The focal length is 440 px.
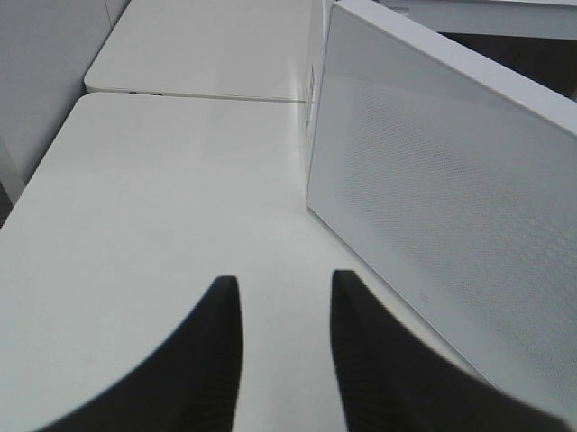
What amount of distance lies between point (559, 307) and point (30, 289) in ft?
1.523

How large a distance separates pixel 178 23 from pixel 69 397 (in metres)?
0.711

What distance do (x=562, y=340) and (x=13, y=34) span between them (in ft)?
2.045

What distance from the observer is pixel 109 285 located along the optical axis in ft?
1.499

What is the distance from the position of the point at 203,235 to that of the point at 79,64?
0.393 meters

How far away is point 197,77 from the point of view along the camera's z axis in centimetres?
74.5

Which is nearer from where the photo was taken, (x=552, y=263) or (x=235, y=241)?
(x=552, y=263)

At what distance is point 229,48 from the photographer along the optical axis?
0.822 meters

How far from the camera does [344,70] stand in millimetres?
387

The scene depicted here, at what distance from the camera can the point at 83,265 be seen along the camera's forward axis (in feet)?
1.552

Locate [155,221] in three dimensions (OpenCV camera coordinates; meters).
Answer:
(-0.153, 0.030, 0.521)

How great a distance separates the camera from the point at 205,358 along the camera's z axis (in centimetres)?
7.9

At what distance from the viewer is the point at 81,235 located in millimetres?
501

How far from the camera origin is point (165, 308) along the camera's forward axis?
1.451 ft

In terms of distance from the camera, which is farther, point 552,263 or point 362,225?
point 362,225

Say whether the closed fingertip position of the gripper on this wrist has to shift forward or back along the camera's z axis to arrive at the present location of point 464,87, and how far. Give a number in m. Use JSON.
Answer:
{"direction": "forward", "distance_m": 0.176}

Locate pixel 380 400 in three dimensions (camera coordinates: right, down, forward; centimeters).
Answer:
(1.4, 3.2, 6.9)

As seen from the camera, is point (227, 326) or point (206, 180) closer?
point (227, 326)

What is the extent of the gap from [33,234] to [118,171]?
0.126m

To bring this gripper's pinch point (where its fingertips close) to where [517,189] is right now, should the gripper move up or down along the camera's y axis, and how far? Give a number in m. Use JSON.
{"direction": "up", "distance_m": 0.036}

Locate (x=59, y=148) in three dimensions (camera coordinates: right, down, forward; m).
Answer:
(-0.306, -0.064, 0.603)

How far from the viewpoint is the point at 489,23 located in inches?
15.87

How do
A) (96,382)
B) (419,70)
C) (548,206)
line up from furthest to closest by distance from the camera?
(96,382) → (419,70) → (548,206)

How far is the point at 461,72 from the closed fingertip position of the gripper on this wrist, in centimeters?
23.9

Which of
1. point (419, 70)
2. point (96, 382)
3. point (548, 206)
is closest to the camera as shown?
point (548, 206)

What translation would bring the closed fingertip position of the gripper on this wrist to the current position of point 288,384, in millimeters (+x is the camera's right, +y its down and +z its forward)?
(2, 135, 274)

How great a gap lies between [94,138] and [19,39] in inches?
5.78
